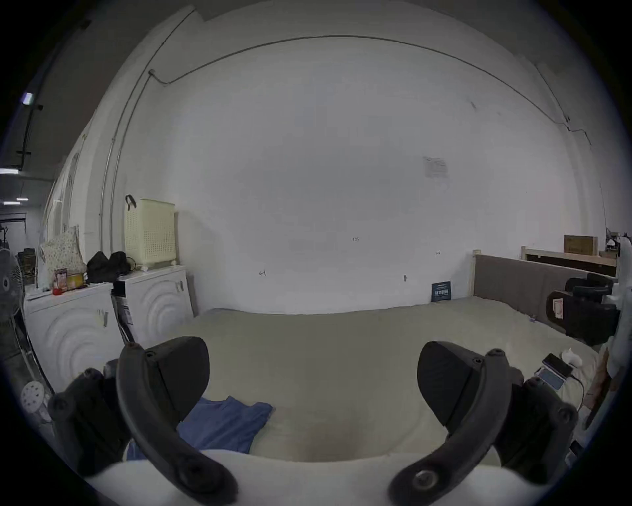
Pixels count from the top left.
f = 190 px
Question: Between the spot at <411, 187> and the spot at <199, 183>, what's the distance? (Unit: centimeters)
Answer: 160.0 cm

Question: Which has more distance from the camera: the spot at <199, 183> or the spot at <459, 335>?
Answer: the spot at <199, 183>

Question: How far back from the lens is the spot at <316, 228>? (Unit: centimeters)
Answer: 120.4 cm

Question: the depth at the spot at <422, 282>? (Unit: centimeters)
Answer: 117.2 cm

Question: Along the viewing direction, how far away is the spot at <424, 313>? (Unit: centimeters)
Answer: 97.1 cm

